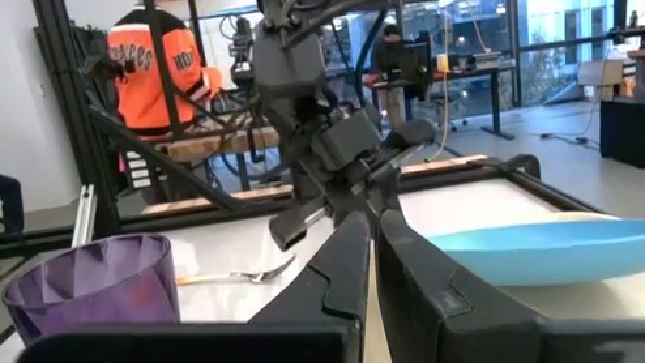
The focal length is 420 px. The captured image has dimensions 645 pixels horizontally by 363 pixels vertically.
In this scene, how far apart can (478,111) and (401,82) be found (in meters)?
1.428

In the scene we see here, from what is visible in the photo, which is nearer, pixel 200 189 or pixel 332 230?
pixel 332 230

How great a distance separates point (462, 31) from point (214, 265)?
15.264 feet

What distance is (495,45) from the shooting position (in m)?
4.606

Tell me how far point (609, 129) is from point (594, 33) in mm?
2099

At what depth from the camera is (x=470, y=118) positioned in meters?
4.573

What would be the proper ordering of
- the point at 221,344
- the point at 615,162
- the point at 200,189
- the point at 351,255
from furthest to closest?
the point at 615,162 → the point at 200,189 → the point at 351,255 → the point at 221,344

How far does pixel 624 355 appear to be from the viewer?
0.035m

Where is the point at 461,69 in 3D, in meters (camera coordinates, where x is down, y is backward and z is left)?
(-1.146, -4.265, -1.429)

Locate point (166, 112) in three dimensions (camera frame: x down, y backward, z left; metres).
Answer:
(-0.293, -1.827, 0.664)

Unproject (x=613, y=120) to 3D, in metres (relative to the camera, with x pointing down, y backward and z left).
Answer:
(-0.462, -3.119, -2.219)

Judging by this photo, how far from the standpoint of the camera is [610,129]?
3142mm

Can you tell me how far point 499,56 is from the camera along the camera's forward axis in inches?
175.25

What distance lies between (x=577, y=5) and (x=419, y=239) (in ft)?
18.368

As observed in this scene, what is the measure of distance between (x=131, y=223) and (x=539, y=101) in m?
4.972

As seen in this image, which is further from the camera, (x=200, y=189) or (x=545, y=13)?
(x=545, y=13)

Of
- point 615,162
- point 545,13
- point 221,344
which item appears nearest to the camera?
point 221,344

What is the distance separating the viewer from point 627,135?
3.009 meters

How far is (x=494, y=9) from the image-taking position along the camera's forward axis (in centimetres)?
451.4

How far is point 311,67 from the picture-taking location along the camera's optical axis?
34.6 centimetres

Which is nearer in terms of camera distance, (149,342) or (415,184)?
(149,342)

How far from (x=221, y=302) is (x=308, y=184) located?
0.635 ft

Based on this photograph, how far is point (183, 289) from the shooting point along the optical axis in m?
0.534
